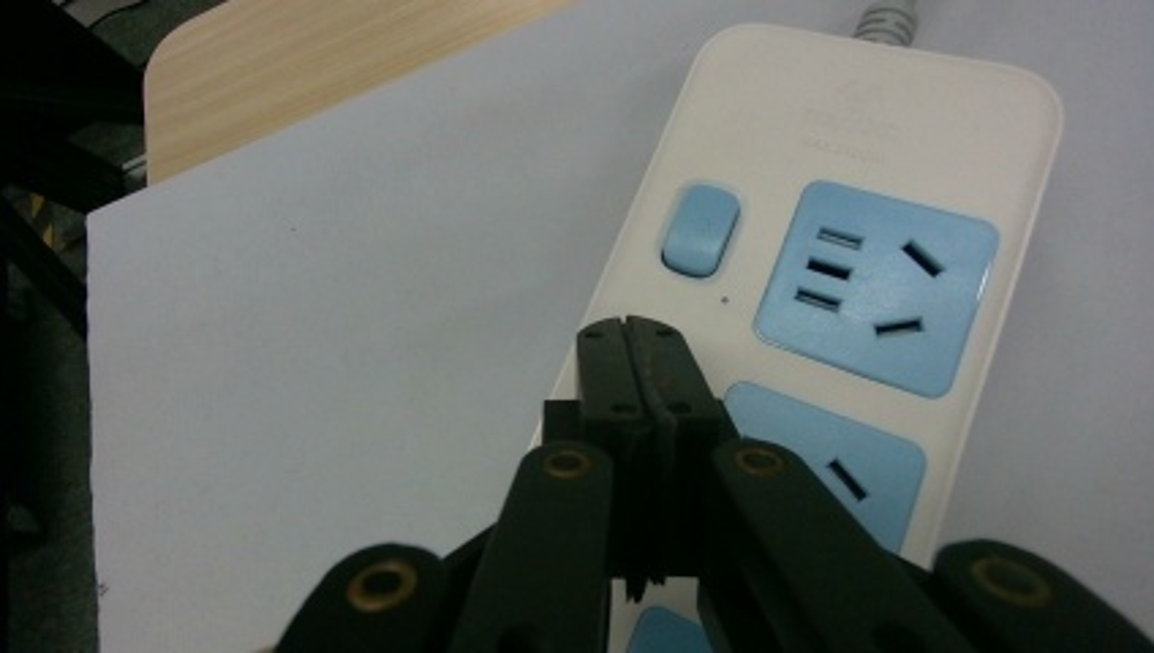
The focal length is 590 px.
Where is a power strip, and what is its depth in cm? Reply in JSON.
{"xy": [823, 238], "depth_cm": 11.0}
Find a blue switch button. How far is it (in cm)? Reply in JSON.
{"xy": [706, 210], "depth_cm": 11.6}
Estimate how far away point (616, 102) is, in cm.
16.4
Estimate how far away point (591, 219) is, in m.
0.16
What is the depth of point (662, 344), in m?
0.09
